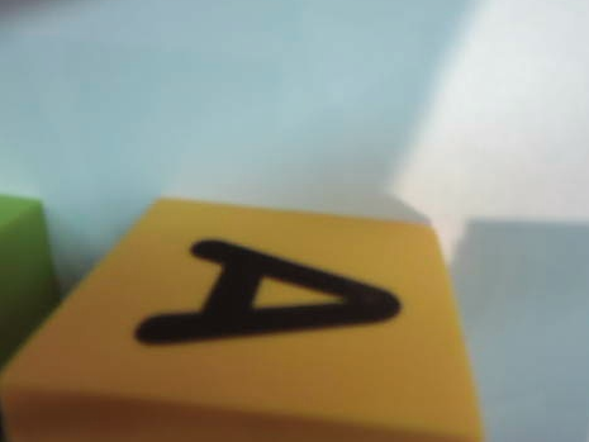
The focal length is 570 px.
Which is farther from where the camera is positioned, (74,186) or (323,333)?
(74,186)

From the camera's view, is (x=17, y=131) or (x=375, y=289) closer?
(x=375, y=289)

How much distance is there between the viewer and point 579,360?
4.33 inches

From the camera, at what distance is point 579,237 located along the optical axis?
99 millimetres

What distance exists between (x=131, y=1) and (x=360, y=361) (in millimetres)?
65

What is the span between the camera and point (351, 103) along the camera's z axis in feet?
0.311

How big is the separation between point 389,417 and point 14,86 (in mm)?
83

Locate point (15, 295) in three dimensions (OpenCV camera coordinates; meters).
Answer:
(-0.048, 0.013, 0.103)

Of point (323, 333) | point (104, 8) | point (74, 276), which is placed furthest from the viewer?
point (74, 276)

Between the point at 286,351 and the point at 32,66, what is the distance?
66mm

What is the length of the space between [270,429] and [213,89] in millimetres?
58

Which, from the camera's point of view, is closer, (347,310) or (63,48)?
(347,310)

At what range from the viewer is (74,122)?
0.103 meters

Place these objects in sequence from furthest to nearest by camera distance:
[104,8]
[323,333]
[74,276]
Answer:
1. [74,276]
2. [104,8]
3. [323,333]

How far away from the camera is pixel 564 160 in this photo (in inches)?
3.70

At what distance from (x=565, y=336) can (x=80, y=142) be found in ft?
0.318

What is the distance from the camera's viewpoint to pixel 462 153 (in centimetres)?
9.6

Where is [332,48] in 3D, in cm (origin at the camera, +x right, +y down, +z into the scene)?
(0.6, -2.7, 9.2)

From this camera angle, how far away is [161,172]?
105 mm

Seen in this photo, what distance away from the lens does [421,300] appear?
7.9cm

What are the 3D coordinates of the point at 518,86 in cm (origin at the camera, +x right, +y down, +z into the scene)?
(3.5, -2.1, 9.0)

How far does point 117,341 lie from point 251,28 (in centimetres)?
5.2

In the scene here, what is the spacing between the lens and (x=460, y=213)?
0.329 ft
